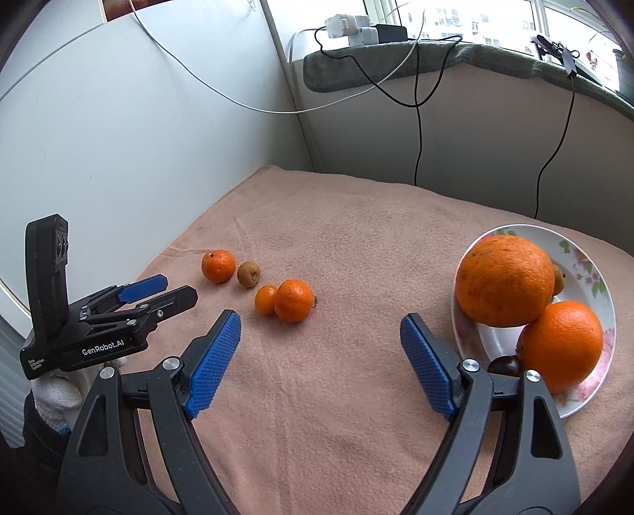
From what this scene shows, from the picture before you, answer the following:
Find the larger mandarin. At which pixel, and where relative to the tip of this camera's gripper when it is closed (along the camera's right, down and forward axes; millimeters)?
(293, 300), offset (-21, 4, 66)

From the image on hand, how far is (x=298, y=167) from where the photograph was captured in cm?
53.9

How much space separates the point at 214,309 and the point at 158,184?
20.8 centimetres

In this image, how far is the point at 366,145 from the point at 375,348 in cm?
39.0

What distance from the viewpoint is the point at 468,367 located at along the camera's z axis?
0.224ft

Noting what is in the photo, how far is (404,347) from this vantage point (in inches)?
4.20

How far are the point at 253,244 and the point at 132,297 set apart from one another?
0.161 metres

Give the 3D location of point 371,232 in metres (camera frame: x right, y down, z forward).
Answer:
(0.057, -0.020, 0.260)

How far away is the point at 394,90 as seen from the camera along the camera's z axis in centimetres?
32.8

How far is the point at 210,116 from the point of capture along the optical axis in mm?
325

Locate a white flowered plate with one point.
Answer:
(594, 273)

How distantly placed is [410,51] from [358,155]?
244 mm

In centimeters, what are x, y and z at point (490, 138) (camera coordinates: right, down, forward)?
(27.1, -17.7, 28.4)

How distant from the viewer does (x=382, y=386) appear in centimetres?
15.2

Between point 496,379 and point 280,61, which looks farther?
point 280,61

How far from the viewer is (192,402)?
5.9 cm

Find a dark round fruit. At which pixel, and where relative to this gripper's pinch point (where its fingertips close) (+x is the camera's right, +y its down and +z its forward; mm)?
[504, 365], offset (110, 33, -27)

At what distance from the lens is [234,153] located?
39.1cm

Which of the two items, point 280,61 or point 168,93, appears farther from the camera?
point 280,61

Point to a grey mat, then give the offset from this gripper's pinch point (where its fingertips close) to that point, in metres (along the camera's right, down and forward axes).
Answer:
(376,61), offset (0.094, -0.348, 0.175)

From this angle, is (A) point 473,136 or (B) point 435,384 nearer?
(B) point 435,384
